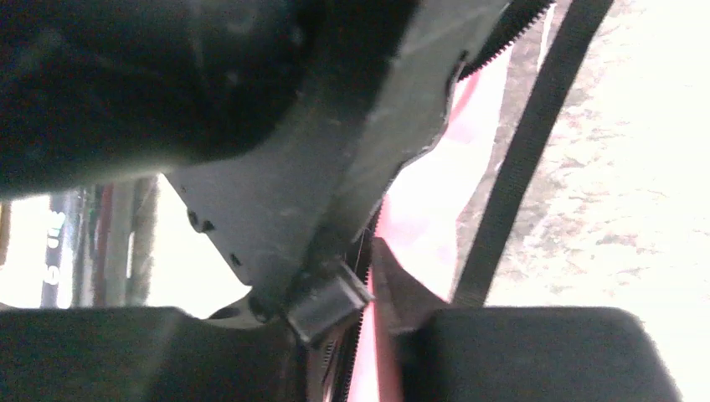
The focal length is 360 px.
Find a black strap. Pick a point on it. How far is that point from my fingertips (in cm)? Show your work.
Where the fingertips would meet: at (347, 245), depth ≈ 14.9 cm
Black strap: at (560, 79), depth ≈ 28.0 cm
Forward = object depth - fingertip depth = 28.0 - 14.9 = 13.1 cm
Right of the fingertips ≈ 16.1 cm
Down from the fingertips ≈ -11.2 cm
Straight-line distance = √(forward² + right² + down²) = √(13.1² + 16.1² + (-11.2)²) = 23.6 cm
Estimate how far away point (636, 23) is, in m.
0.270
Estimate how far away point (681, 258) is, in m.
0.264
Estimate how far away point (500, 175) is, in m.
0.289
